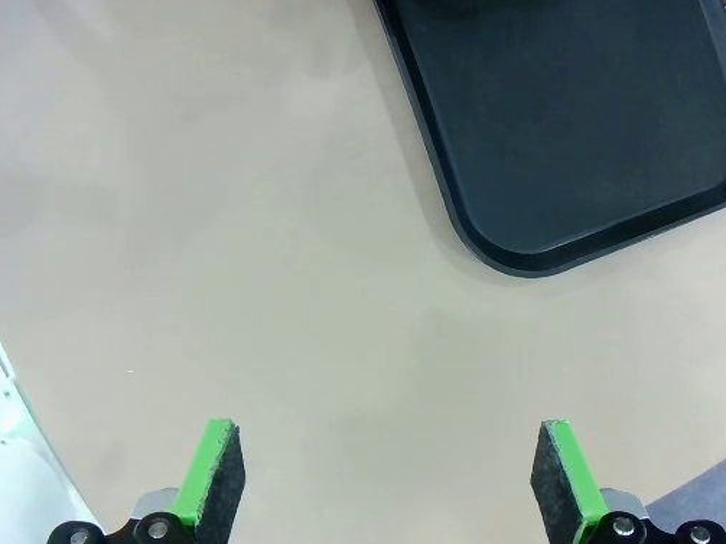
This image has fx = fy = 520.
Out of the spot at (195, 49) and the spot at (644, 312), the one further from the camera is the spot at (644, 312).
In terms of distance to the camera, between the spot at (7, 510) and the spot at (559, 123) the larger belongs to the spot at (7, 510).
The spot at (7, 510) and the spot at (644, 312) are 58.8 cm apart.
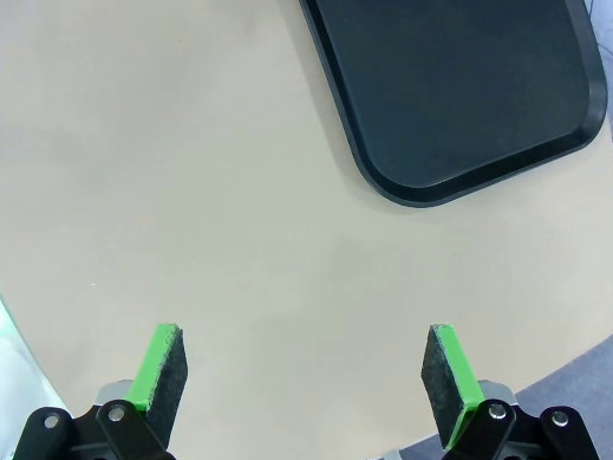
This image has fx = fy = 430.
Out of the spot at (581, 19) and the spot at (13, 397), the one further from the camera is the spot at (13, 397).
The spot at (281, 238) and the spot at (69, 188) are 17.6 cm apart.
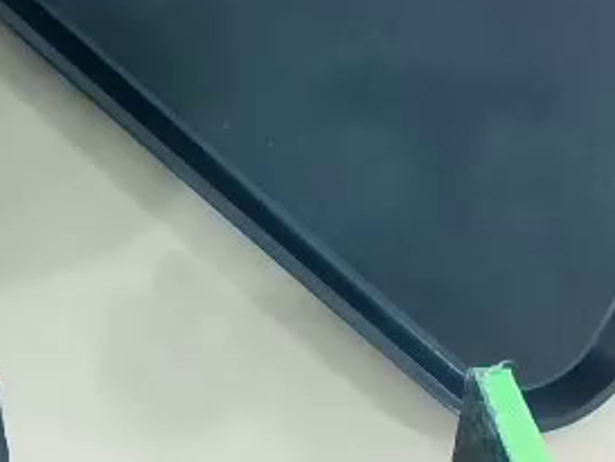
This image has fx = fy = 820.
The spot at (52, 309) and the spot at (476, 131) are 16.0 cm apart.
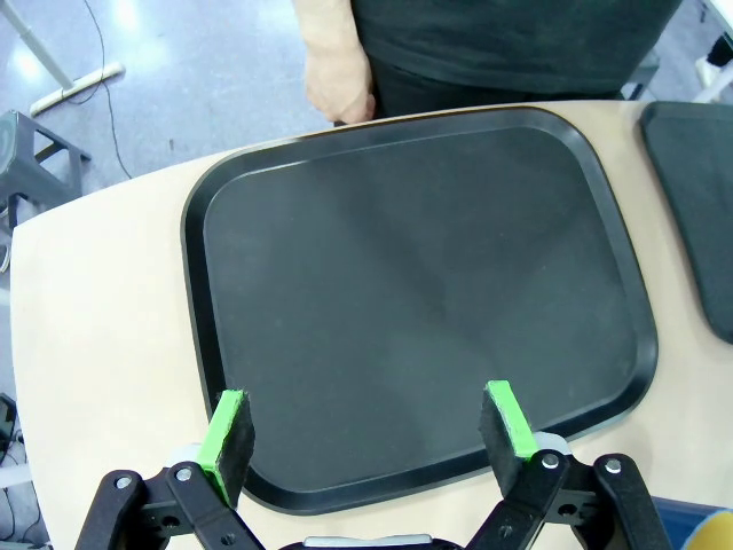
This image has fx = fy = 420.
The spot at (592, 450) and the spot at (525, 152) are 25.0 cm apart.
